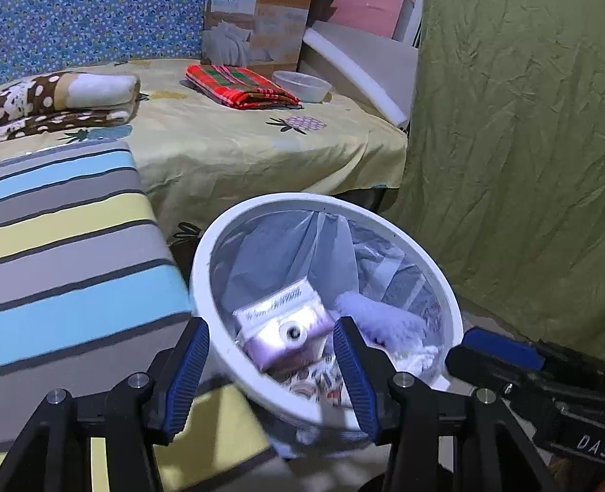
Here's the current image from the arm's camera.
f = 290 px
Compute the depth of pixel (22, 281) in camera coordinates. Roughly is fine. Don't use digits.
six inches
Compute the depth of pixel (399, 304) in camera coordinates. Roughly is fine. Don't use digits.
thirteen inches
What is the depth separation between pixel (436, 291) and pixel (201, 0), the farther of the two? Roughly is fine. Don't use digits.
twenty-seven inches
